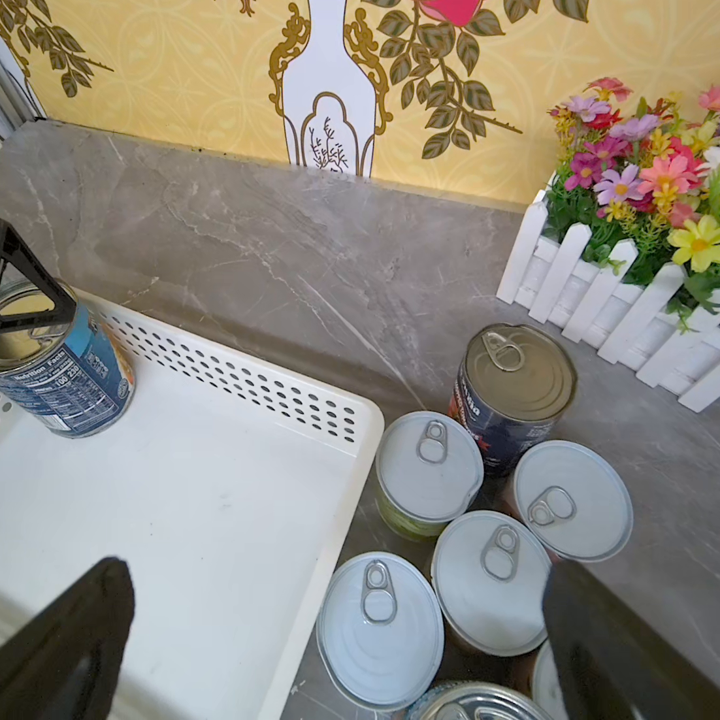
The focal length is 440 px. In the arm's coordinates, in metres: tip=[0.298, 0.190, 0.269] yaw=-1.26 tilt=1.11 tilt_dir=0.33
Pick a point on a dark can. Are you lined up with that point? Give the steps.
Dark can: pixel (518, 376)
Where the gripper would land if lowered straight down: (345, 649)
Gap right in the image ≈ 0.118 m
Gap up in the image ≈ 0.141 m
Image right, in the arm's axes = (cos(yaw), sin(yaw)) = (cos(-1.26), sin(-1.26)) = (0.306, -0.952)
Image up, in the arm's axes = (-sin(yaw), cos(yaw)) = (0.952, 0.306)
Move = gap right · image right + gap up · image up = 0.118 · (0.306, -0.952) + 0.141 · (0.952, 0.306) = (0.170, -0.069) m
Goal = tip + move = (0.298, 0.190) + (0.170, -0.069) = (0.468, 0.121) m
Distance to move = √(0.170² + (-0.069)²) = 0.183 m
Lined up (within 0.02 m)? 0.183 ≥ 0.02, so no
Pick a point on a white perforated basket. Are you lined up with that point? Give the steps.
White perforated basket: pixel (232, 370)
Where the gripper would land if lowered straight down: (345, 649)
Gap right in the image ≈ -0.090 m
Gap up in the image ≈ 0.176 m
Image right, in the arm's axes = (cos(yaw), sin(yaw)) = (cos(-1.26), sin(-1.26)) = (0.306, -0.952)
Image up, in the arm's axes = (-sin(yaw), cos(yaw)) = (0.952, 0.306)
Move = gap right · image right + gap up · image up = -0.090 · (0.306, -0.952) + 0.176 · (0.952, 0.306) = (0.140, 0.140) m
Goal = tip + move = (0.298, 0.190) + (0.140, 0.140) = (0.438, 0.330) m
Distance to move = √(0.140² + 0.140²) = 0.198 m
Lined up (within 0.02 m)? 0.198 ≥ 0.02, so no
